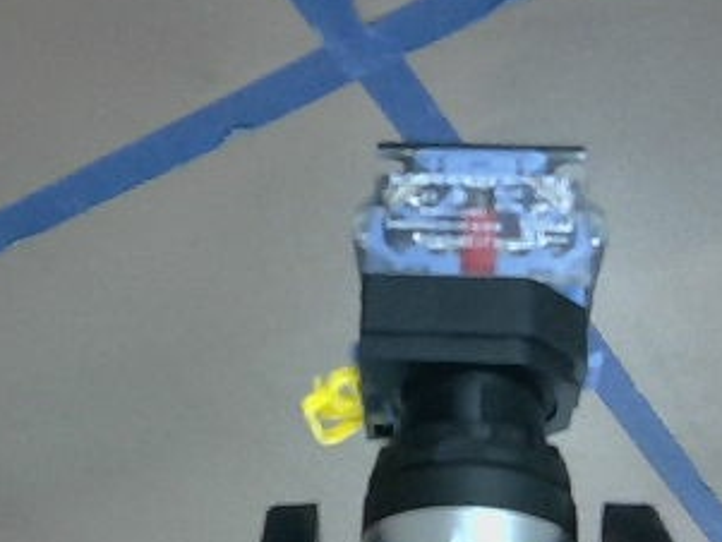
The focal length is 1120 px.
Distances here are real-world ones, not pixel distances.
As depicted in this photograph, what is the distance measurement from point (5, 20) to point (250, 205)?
61 mm

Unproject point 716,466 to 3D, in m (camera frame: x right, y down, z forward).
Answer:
(0.099, 0.055, 0.311)

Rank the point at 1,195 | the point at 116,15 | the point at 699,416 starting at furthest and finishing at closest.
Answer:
the point at 699,416, the point at 1,195, the point at 116,15

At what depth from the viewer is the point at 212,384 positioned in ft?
0.933

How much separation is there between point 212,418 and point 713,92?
0.500ft

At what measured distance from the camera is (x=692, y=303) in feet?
0.852

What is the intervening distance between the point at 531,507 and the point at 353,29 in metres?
0.101

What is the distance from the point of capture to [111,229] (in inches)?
9.59

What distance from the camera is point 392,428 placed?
0.543ft

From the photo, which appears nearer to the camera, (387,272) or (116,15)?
(387,272)

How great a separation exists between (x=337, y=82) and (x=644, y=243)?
0.079 metres

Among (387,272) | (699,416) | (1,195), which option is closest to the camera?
(387,272)

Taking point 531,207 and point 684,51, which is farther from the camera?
point 684,51

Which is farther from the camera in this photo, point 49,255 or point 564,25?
point 49,255

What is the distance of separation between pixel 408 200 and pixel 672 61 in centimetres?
7.4

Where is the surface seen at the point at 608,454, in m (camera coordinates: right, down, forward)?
(0.068, 0.051, 0.307)

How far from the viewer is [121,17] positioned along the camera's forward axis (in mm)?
204

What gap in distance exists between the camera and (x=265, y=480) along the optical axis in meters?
0.317

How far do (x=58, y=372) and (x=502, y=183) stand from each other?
15.7cm

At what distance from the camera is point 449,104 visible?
0.217 meters

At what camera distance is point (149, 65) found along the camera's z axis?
0.211 m

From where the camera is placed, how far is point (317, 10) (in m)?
0.202

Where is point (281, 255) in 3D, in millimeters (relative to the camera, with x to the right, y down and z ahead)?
(-17, -3, 249)
